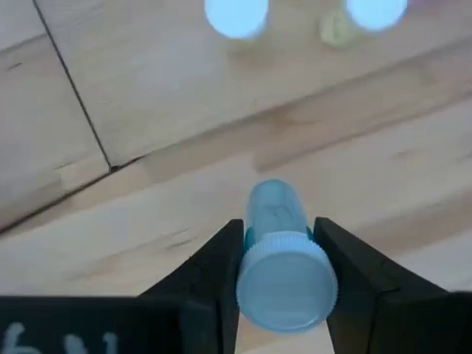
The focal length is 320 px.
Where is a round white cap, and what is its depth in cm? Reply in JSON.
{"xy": [236, 16], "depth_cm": 13.6}
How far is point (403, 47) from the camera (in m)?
0.24
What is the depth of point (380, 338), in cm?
6.3
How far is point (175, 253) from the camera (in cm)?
27.0
